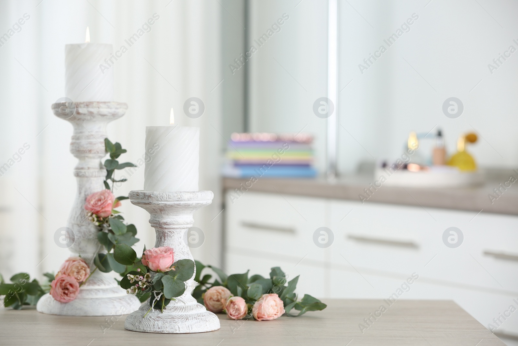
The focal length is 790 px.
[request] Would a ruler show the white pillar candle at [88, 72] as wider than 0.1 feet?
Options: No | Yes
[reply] Yes
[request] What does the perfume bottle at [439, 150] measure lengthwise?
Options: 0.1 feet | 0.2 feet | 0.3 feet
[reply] 0.3 feet
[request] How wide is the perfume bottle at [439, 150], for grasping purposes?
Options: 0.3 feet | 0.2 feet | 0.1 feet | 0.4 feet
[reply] 0.1 feet
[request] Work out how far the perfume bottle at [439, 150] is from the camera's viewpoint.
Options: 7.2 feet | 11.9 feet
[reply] 7.2 feet
